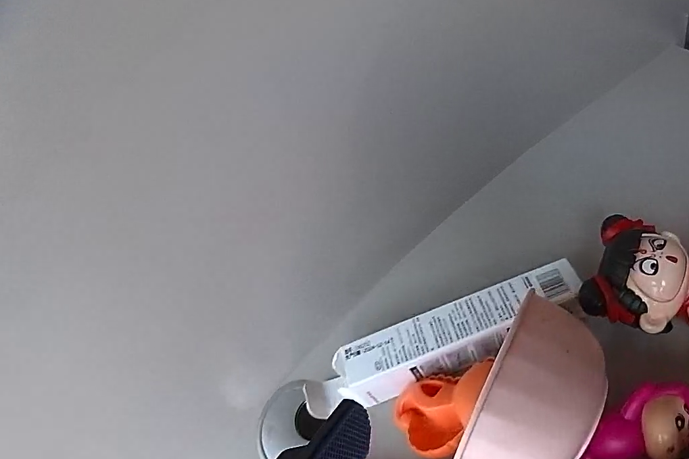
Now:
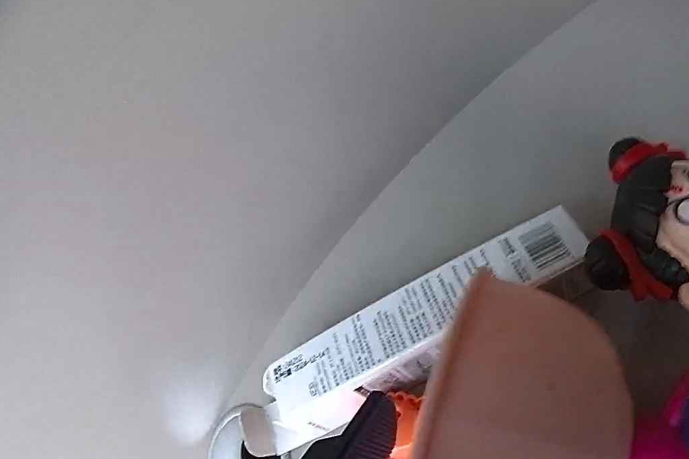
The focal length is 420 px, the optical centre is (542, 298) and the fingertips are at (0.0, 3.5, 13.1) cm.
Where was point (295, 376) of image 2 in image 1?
[363, 356]
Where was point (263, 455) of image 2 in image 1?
[318, 417]
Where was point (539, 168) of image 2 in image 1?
[547, 231]
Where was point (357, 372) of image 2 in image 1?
[414, 356]
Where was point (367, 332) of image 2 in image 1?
[424, 330]
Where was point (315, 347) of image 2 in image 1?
[381, 337]
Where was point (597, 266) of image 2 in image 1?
[586, 299]
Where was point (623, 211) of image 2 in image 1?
[606, 264]
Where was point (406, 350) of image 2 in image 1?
[452, 343]
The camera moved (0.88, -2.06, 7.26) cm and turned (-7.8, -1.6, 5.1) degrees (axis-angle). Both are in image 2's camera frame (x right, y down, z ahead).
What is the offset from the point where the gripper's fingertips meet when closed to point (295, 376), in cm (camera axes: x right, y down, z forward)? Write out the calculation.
In image 1: (363, 356)
Lens distortion: too large to triangulate
Estimated depth ≈ 14.4 cm
Right of the camera ≈ -9.9 cm
Down from the camera ≈ 3.1 cm
Offset = (right, down, depth) - fingertips = (-9.9, 3.1, 14.4) - (0.0, 3.5, 13.1) = (-9.9, -0.4, 1.3) cm
Between the fingers? no
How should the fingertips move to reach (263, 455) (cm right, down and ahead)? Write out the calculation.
In image 1: (318, 417)
Lens distortion: too large to triangulate
Estimated depth ≈ 15.1 cm
Right of the camera ≈ -12.8 cm
Down from the camera ≈ 7.2 cm
Offset = (right, down, depth) - fingertips = (-12.8, 7.2, 15.1) - (0.0, 3.5, 13.1) = (-12.8, 3.7, 2.0) cm
Between the fingers? no
